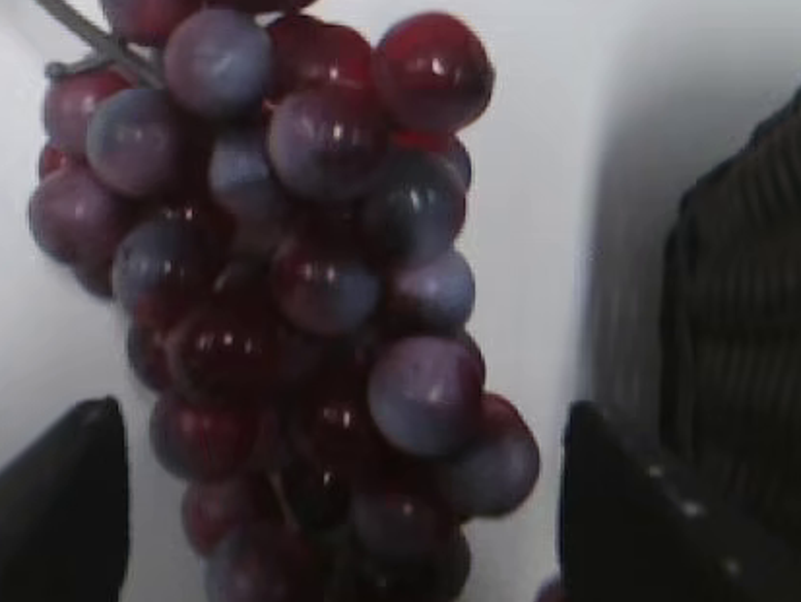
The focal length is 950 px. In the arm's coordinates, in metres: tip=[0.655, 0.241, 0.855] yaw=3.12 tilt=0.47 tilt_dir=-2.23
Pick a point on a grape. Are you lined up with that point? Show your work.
Grape: at (284, 303)
Spot straight below the gripper: (271, 413)
Gap right in the picture: about 0.000 m
Gap up in the picture: about 0.019 m
Picture right, in the arm's axes = (cos(yaw), sin(yaw)) = (cos(3.12), sin(3.12)) = (-1.000, 0.022)
Picture up, in the arm's axes = (-sin(yaw), cos(yaw)) = (-0.022, -1.000)
Move = gap right * picture right + gap up * picture up = 0.000 * (-1.000, 0.022) + 0.019 * (-0.022, -1.000) = (0.000, -0.019) m
New position = tip + move = (0.655, 0.241) + (0.000, -0.019) = (0.655, 0.222) m
Distance to move = sqrt(0.000^2 + (-0.019)^2) = 0.019 m
Lined up (within 0.02 m)? 0.019 < 0.02, so yes
